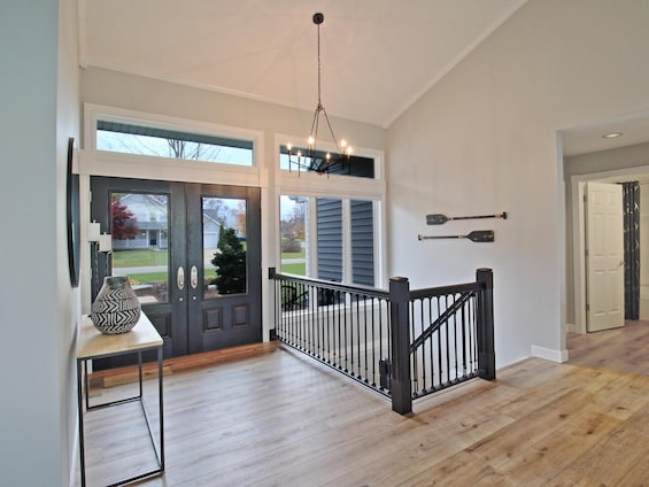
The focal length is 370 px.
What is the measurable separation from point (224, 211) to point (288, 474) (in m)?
3.31

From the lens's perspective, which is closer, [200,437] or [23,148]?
[23,148]

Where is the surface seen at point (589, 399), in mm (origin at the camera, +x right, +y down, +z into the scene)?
(2224, 1303, 3009)

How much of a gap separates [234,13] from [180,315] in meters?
3.33

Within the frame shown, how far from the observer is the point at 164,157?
435 cm

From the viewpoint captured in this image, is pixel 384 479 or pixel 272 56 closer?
pixel 384 479

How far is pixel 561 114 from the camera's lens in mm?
3909

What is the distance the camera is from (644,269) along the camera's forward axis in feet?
19.2

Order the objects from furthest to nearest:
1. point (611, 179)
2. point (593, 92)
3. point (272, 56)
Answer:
point (611, 179), point (272, 56), point (593, 92)

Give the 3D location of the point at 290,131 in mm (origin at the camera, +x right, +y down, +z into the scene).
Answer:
(-484, -1595, 5258)

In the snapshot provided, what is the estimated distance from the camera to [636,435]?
2449 millimetres

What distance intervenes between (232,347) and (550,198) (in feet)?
13.6

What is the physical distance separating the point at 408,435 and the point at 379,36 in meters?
4.16

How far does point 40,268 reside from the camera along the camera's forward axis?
150 cm

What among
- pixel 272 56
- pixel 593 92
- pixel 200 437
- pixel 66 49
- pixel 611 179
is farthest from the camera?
pixel 611 179

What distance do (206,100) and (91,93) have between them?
121 cm

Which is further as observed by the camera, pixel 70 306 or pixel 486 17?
pixel 486 17

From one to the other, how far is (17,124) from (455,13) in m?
4.34

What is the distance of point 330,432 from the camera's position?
2.63 m

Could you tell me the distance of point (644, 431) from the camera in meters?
2.51

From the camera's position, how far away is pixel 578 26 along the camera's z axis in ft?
12.2

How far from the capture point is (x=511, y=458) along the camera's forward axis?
2.24 metres

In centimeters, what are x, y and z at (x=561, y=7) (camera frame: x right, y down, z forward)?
(252, -251, 383)
